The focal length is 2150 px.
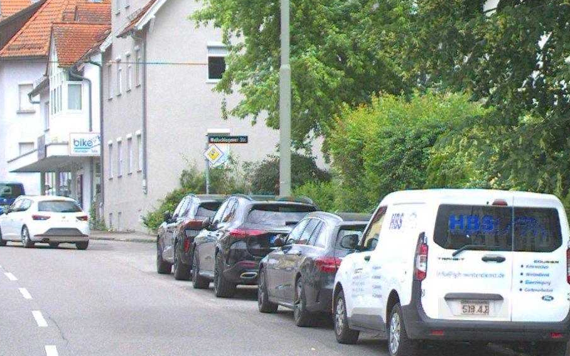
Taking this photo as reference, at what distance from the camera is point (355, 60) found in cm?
5791

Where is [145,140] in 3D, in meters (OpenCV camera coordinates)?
(-5.05, -1.34, 77.91)

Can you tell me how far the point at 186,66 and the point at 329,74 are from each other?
18.4 meters

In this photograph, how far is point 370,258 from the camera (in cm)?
2419

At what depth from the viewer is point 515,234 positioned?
21.2 meters

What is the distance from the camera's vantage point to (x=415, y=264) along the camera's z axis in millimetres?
21884

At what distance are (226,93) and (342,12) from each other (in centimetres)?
1748

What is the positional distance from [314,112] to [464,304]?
115 ft

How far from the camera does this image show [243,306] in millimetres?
31917

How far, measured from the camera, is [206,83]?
74.0m

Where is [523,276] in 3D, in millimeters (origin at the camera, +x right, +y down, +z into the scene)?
(2365, 974, 21315)

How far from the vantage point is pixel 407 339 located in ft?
72.2

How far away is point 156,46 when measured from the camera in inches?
2960

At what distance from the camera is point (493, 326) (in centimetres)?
2120

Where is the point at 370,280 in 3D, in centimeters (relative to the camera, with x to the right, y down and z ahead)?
(95, 113, 2391)

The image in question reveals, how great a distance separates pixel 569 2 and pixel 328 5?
33.5 meters
